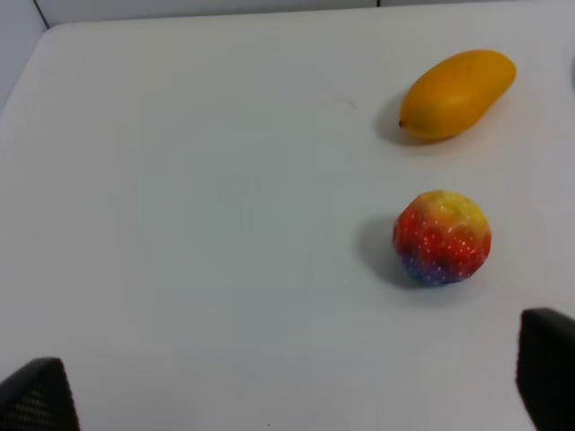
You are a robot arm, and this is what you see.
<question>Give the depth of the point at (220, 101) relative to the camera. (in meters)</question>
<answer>About 0.576 meters.</answer>
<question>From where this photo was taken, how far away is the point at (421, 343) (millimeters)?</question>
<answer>About 394 millimeters.</answer>
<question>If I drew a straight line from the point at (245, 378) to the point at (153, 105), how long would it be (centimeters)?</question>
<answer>About 32.1 centimeters.</answer>
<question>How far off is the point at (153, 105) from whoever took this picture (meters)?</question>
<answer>About 0.579 meters.</answer>
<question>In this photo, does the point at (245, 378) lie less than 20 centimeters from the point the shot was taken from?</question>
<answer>No.</answer>
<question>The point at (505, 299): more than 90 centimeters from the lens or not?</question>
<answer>No.</answer>
